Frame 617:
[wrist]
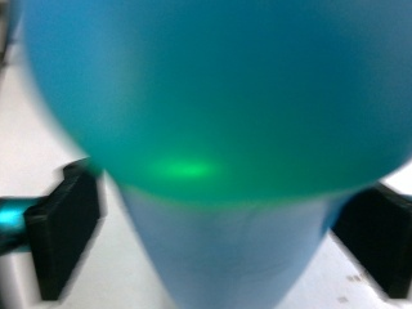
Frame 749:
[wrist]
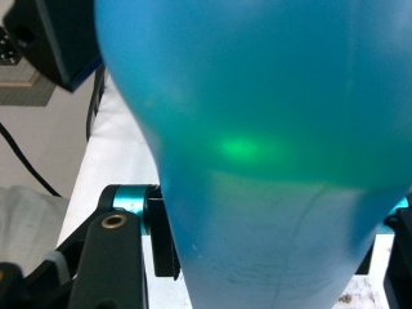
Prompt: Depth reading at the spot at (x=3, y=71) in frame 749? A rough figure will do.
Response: 55 inches

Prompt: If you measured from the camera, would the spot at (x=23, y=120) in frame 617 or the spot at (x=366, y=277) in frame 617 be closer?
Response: The spot at (x=366, y=277) in frame 617

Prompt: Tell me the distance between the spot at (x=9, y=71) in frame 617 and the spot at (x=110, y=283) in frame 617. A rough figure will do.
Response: 10 inches

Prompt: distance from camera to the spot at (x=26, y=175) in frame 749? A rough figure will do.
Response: 44 inches

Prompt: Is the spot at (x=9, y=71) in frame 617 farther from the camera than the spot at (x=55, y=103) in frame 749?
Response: No

